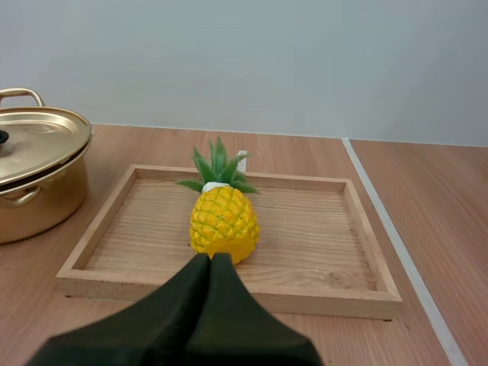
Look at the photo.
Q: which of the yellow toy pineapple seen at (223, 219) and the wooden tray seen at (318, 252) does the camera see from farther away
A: wooden tray
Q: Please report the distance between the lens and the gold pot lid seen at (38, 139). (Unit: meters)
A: 0.288
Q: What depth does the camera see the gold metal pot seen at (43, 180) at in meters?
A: 0.245
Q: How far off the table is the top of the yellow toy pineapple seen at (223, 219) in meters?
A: 0.067
